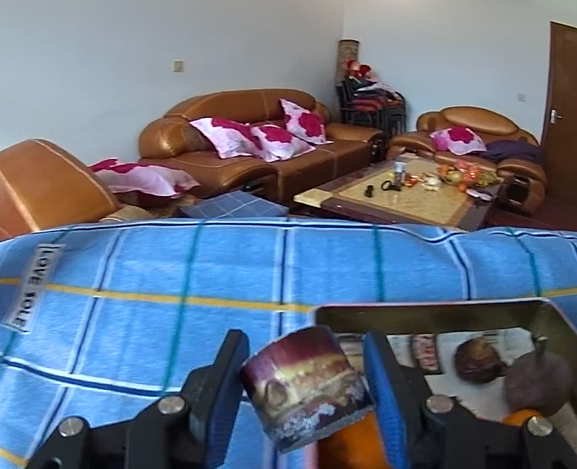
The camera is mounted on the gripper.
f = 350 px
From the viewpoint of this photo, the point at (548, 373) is 15.2 centimetres away.
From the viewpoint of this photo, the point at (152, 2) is 194.3 centimetres away.
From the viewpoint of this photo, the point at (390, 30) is 357.7 centimetres away.
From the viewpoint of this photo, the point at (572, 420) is 15.3 centimetres away.
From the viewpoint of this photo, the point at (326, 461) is 14.2 centimetres away.
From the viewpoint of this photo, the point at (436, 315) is 22.9 centimetres away.
